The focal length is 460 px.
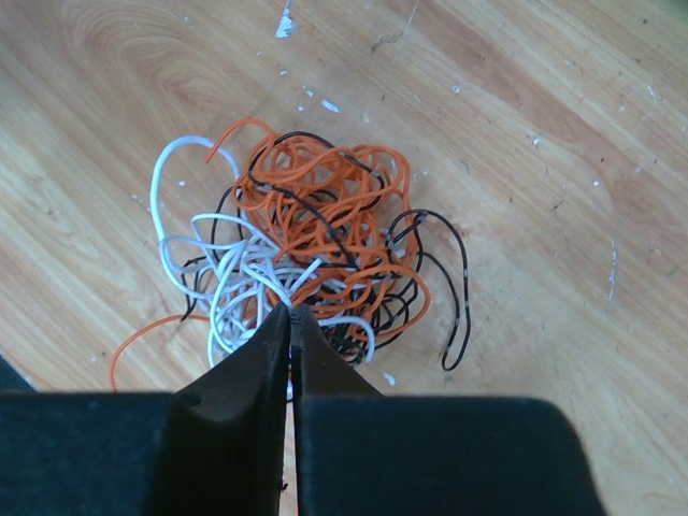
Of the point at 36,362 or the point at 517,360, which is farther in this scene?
the point at 36,362

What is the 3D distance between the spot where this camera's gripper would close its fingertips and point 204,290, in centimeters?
8.7

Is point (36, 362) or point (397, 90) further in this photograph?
point (36, 362)

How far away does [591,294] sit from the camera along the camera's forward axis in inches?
7.83

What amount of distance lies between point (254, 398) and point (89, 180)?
196mm

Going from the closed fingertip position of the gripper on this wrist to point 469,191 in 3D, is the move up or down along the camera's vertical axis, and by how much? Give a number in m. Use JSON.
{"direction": "up", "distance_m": 0.047}

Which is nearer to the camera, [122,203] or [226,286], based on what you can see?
[226,286]

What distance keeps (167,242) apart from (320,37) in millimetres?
117

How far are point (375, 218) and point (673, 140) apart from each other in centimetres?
12.1

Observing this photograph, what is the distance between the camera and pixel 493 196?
0.657 ft

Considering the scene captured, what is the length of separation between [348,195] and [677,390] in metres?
0.157

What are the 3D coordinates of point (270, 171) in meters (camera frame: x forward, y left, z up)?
(0.181, 0.029, 0.034)

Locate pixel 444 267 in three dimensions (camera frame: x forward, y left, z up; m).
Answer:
(0.205, -0.043, -0.004)

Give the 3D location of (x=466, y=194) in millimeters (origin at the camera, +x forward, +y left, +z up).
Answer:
(202, -52, 27)

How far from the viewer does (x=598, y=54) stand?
19.1 cm

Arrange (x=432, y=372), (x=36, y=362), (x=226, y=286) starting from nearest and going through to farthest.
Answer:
(x=226, y=286)
(x=432, y=372)
(x=36, y=362)

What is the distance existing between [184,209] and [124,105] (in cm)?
5.9

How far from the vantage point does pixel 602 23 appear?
0.624ft

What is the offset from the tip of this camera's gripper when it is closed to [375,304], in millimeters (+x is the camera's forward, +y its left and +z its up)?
(46, -29, -1)

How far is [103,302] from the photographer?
226 millimetres

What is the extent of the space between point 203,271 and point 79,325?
0.076m

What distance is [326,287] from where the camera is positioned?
185 millimetres

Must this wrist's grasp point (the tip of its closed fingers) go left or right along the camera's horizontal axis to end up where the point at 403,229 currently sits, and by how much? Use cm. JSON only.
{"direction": "right", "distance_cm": 4.1}

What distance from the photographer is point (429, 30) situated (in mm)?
198

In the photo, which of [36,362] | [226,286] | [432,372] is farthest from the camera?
[36,362]

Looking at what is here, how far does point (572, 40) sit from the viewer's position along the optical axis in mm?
192

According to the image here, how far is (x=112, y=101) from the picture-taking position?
21.7 cm
